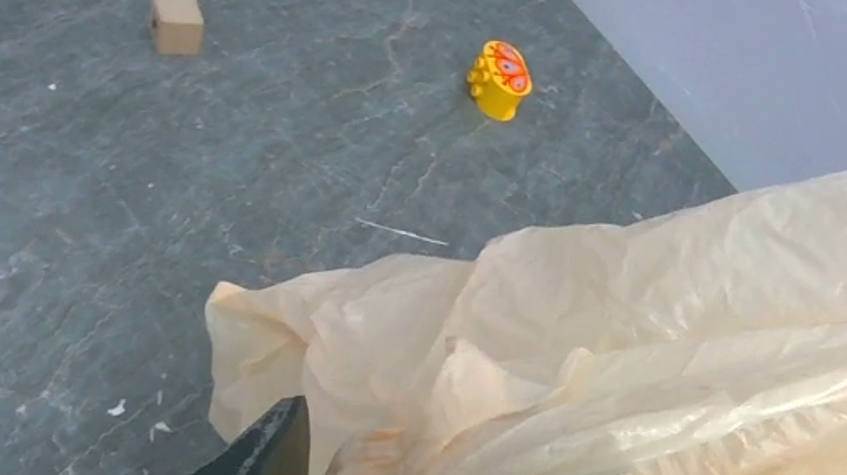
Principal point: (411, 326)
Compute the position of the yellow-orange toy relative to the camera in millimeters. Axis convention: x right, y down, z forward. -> 76, -207, 596
